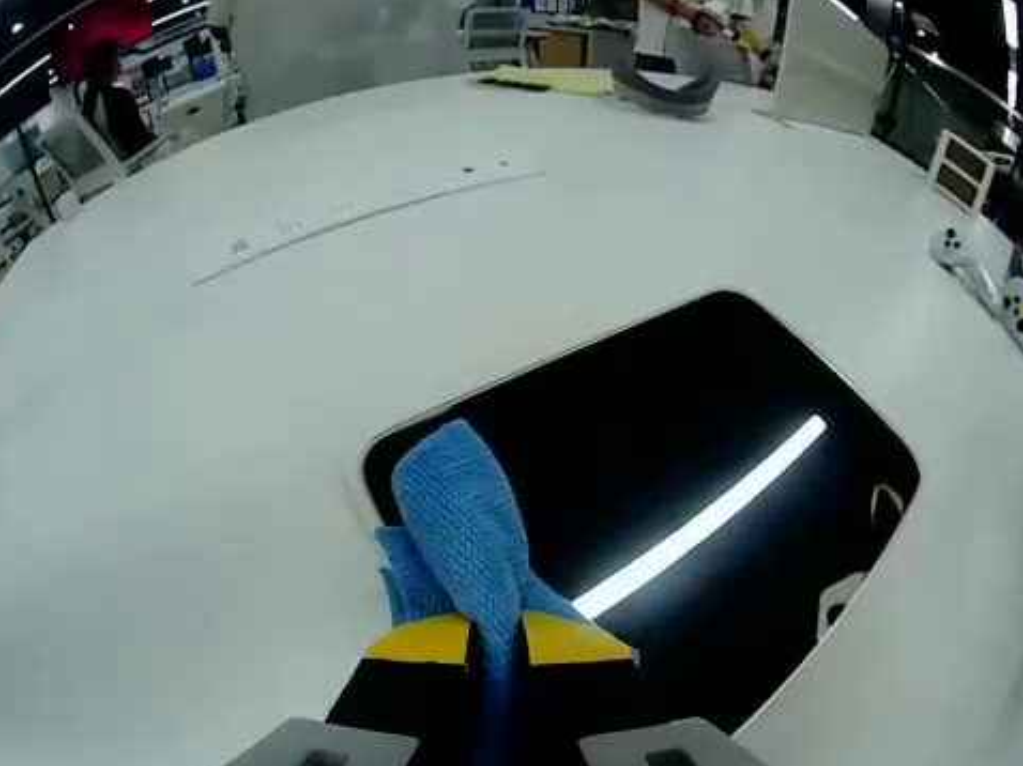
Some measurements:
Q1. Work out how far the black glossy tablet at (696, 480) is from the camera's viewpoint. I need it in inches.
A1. 6.1 inches

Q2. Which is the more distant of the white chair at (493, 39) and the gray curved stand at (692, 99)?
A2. the white chair

